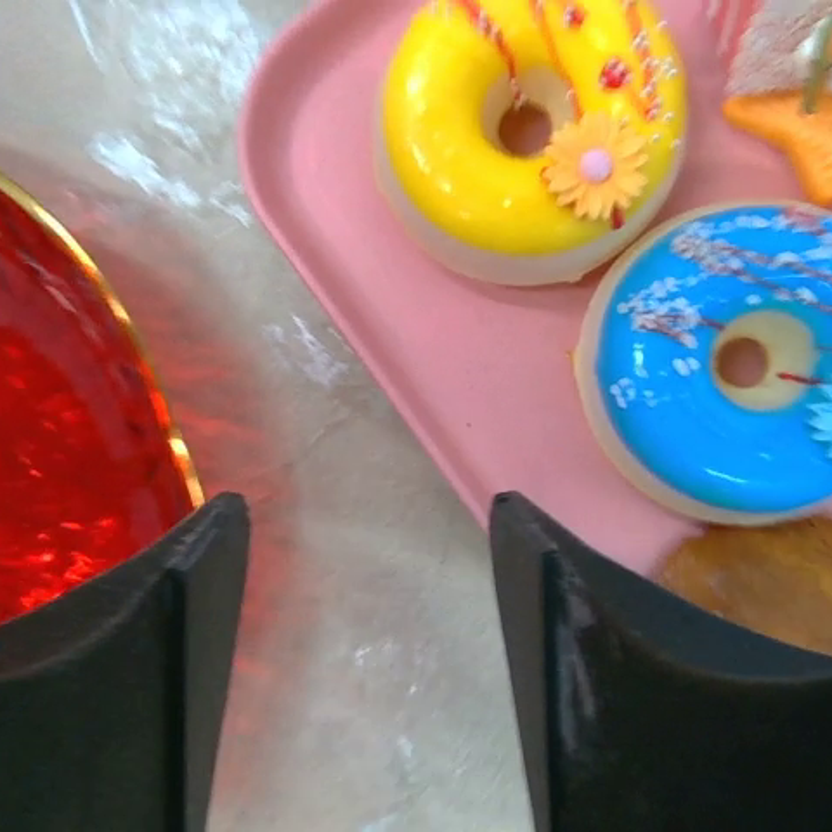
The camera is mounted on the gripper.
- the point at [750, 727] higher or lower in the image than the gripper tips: lower
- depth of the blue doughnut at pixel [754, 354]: 16 centimeters
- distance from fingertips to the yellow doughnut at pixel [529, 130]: 9 centimeters
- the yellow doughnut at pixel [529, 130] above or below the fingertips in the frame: above
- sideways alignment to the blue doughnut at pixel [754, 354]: right by 8 centimeters
